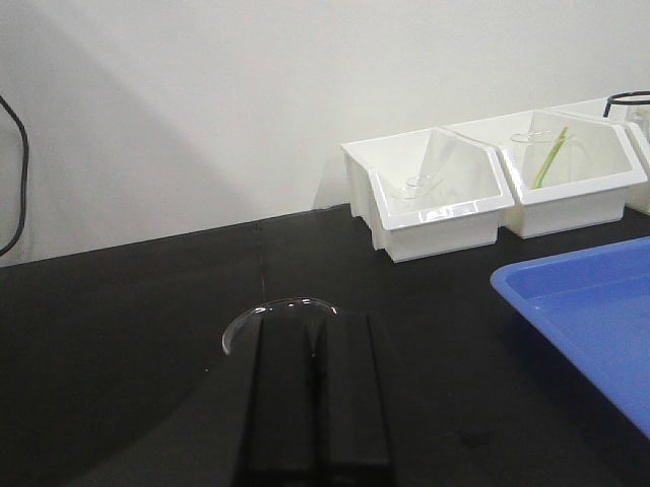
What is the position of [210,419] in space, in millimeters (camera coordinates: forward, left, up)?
(76, 16, -30)

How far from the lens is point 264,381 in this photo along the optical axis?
3.50 inches

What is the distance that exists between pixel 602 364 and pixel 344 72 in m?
0.551

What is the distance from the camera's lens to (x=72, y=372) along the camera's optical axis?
1.601 ft

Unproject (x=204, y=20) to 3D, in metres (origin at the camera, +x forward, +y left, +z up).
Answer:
(0.732, 0.163, 0.296)

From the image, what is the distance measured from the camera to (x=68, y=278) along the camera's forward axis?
28.02 inches

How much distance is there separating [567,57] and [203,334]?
0.718 m

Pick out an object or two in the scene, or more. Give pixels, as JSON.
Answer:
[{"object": "clear glass dish", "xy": [247, 322]}]

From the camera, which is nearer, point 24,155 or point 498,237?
point 498,237

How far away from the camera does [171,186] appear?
0.801 m

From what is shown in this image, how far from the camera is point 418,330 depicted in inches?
18.39

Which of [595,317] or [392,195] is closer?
[595,317]

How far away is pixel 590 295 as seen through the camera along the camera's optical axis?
18.55 inches

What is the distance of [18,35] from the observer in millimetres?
706

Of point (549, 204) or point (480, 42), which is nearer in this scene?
point (549, 204)

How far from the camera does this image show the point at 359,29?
2.503ft

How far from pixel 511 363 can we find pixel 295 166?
50.0 cm

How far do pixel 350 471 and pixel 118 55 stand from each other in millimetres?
776
